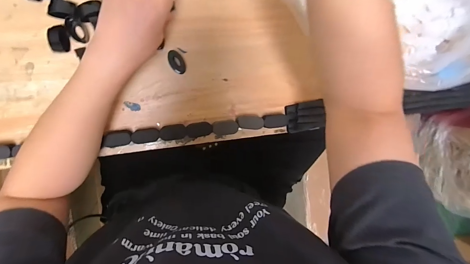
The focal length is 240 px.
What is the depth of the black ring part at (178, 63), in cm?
33.3
